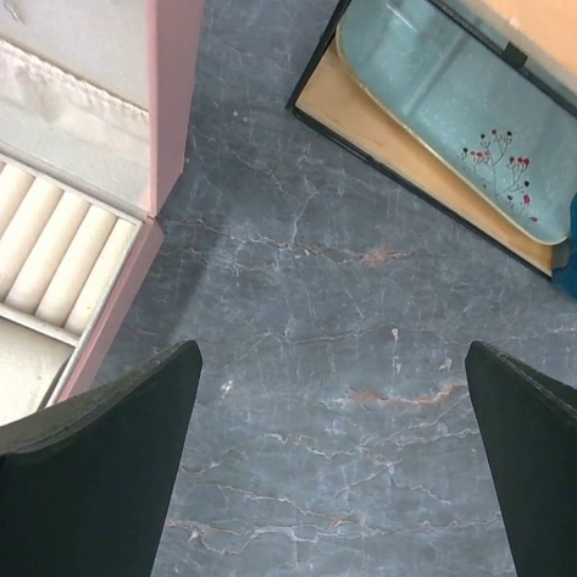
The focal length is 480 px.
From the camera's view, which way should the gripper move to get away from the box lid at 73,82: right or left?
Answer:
right
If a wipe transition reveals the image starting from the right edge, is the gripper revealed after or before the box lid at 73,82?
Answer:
before
